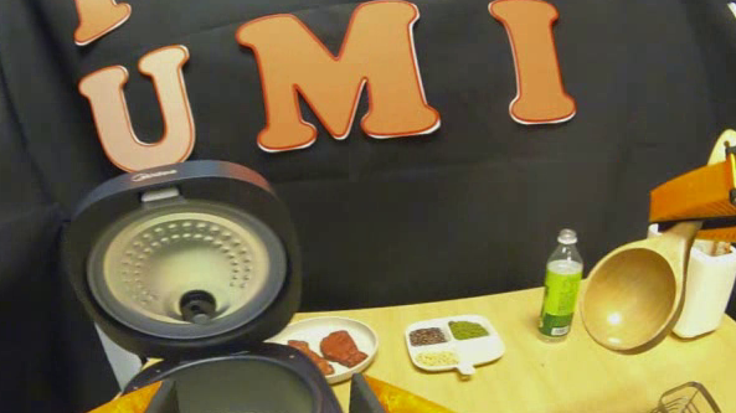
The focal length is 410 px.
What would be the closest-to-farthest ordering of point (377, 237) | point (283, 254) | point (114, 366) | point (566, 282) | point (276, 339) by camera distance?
point (283, 254) < point (566, 282) < point (276, 339) < point (377, 237) < point (114, 366)

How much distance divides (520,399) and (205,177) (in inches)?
20.56

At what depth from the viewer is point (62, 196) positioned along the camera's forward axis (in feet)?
2.738

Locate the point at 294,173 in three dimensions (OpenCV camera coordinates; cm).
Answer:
(-14.6, -7.7, 78.7)

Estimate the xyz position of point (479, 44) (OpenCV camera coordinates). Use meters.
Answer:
(0.239, -0.350, 0.701)

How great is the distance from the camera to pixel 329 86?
2.399 feet

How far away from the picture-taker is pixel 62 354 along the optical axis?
30.65 inches

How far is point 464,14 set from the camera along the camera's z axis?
0.688 meters

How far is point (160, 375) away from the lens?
1.196 feet

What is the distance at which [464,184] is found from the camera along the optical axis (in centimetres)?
77.2

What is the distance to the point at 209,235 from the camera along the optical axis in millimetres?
341

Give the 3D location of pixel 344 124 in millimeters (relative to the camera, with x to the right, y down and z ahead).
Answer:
(-40, -178, 750)

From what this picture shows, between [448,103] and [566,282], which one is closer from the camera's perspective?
[566,282]

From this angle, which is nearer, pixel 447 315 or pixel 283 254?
pixel 283 254

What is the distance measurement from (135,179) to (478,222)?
656 millimetres

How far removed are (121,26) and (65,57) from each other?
0.652 feet

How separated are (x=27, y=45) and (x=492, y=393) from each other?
1.374 metres

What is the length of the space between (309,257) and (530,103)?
58.4 cm

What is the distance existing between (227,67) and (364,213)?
440mm

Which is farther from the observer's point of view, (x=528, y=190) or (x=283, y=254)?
(x=528, y=190)

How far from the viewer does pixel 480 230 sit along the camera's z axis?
0.792 meters

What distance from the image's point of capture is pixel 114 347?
1.040m

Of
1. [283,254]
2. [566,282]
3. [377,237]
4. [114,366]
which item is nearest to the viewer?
[283,254]
